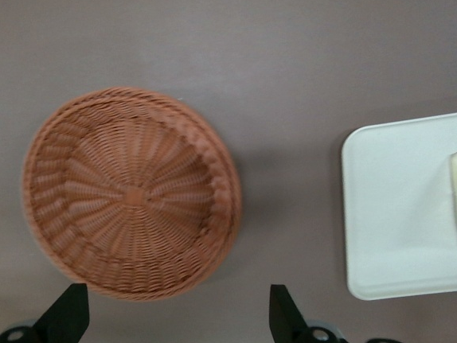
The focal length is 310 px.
**Question:** Teleop here, how wide is the whole basket so I can set the jaws?
**Answer:** That'd be about 28.7 cm.

